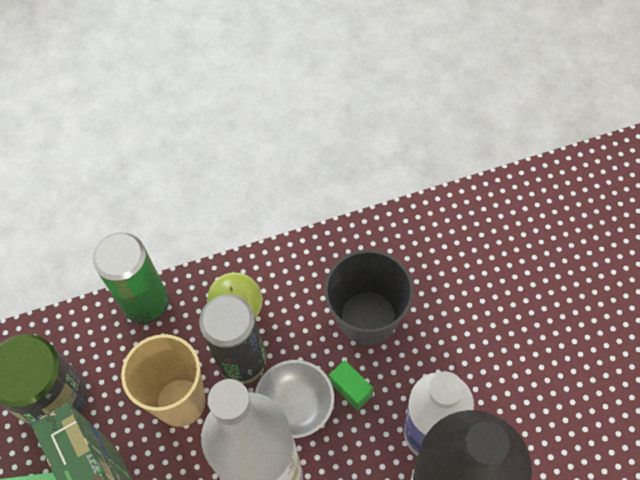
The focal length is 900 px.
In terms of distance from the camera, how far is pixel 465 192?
106.5 centimetres

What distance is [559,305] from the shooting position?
3.280 feet

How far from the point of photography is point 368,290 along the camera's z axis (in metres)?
1.01

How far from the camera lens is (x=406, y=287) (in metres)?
0.94

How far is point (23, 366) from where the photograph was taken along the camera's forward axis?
87.7 centimetres

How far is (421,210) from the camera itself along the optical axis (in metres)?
1.06

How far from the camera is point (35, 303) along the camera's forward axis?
191.2cm

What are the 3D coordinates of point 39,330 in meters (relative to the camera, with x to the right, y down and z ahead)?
(-0.315, 0.102, 1.011)

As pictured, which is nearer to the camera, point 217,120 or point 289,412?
point 289,412

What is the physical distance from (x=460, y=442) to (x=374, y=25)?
5.508 feet

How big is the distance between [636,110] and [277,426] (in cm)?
158.7

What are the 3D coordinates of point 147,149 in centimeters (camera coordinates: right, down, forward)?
(-39.6, -20.8, 206.7)

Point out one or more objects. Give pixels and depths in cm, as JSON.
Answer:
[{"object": "can", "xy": [131, 277], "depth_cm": 89.5}]

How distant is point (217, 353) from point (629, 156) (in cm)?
55.1

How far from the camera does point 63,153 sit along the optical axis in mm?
2071

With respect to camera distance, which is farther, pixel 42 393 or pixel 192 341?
pixel 192 341

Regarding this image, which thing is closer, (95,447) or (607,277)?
(95,447)

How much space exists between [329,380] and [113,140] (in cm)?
129.0
